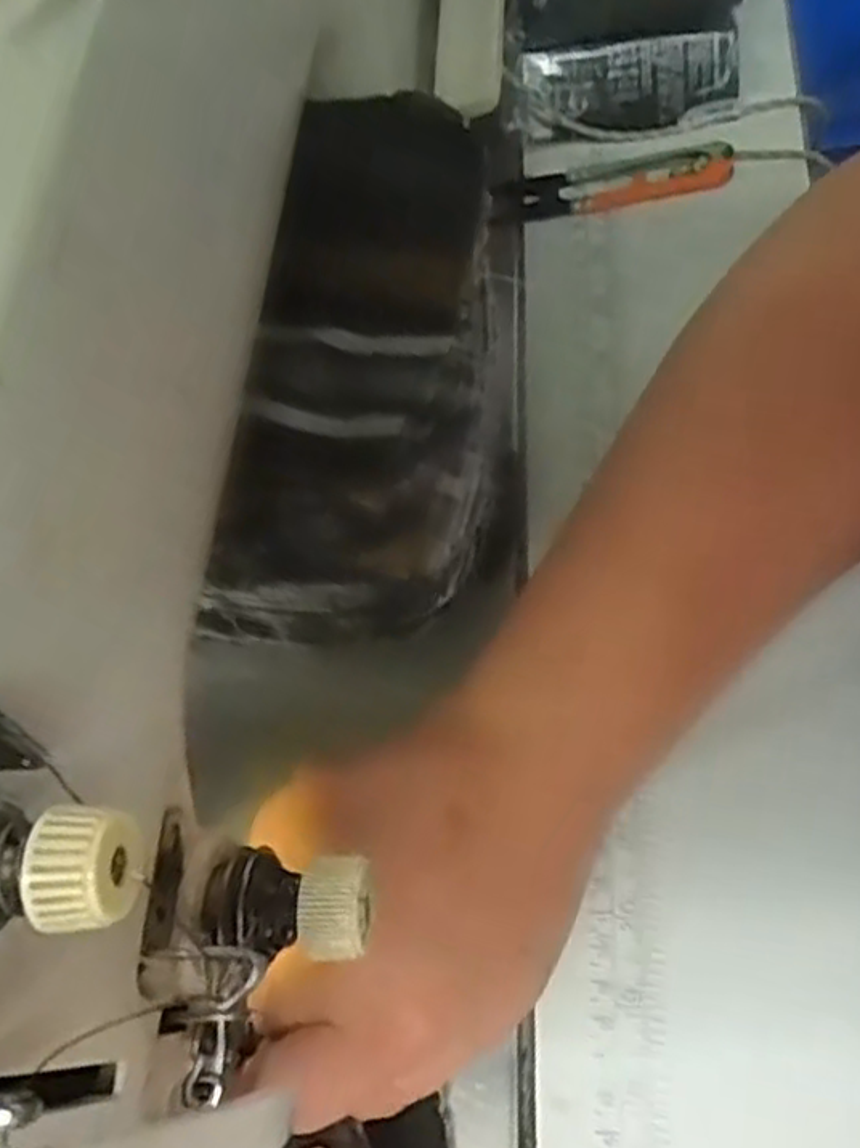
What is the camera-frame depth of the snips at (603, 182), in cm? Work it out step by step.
Edges: (494, 205), (735, 169)
Actual span across the line of sight ≈ 9.9 cm
Apparent span = √((735 − 494)² + (205 − 169)²) = 244 px
Focal length ≈ 990 px
Depth = focal length × actual span ÷ apparent span = 990 × 9.9 ÷ 244 = 40.2 cm
